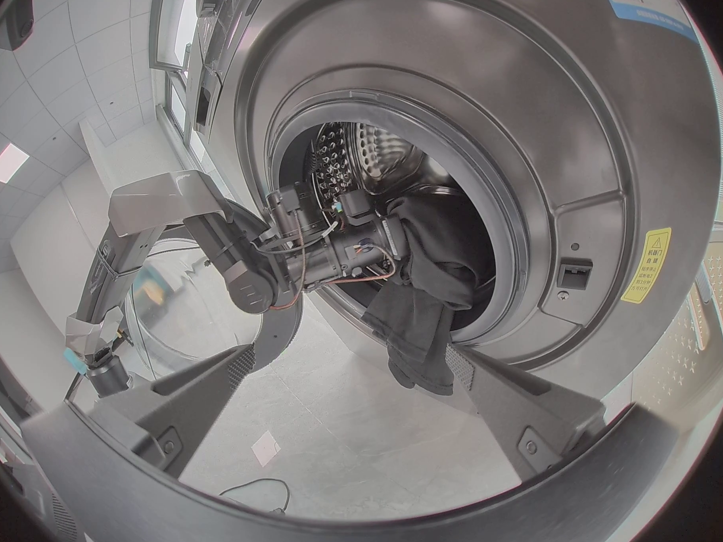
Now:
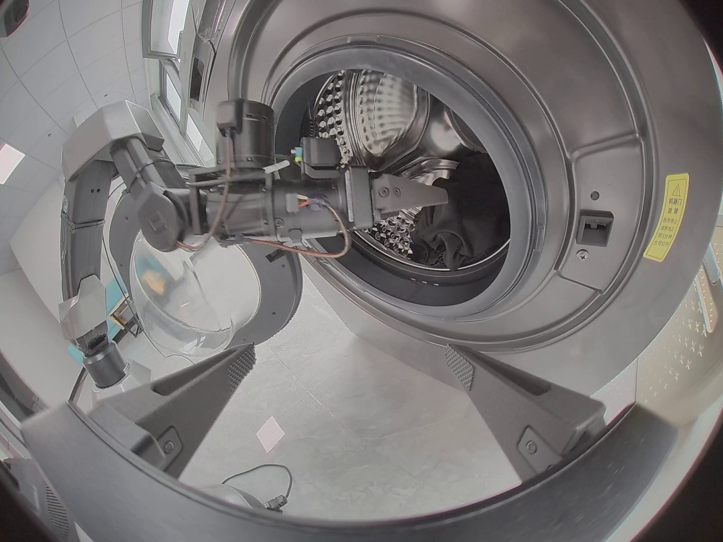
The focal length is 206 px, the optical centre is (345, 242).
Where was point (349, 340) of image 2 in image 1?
[347, 358]
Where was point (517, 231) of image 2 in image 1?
[502, 275]
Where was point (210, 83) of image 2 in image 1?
[217, 113]
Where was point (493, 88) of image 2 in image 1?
[483, 151]
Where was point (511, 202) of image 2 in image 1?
[496, 250]
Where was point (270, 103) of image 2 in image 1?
[275, 140]
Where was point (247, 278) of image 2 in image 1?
hidden
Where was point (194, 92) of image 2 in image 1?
[201, 117]
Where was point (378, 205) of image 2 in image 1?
moved
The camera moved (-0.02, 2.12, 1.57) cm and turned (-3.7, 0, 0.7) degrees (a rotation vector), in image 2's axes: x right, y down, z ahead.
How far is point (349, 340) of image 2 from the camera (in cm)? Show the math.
Same point in image 1: (347, 358)
Lens distortion: too large to triangulate
Estimated depth ≈ 64.3 cm
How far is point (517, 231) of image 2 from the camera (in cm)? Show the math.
Same point in image 1: (502, 275)
Lens distortion: too large to triangulate
Estimated depth ≈ 11.2 cm
